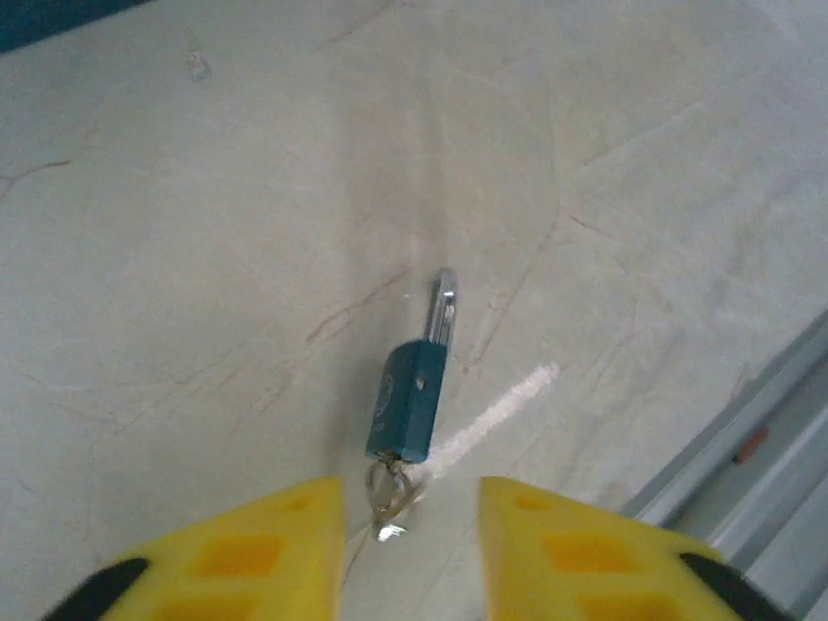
the padlock at (412,395) in-plane end effector correction (centimeters; use signs: + is right and down) = [0.1, -0.5]
distance from camera to the padlock at (412,395) (centimeters) = 11.4
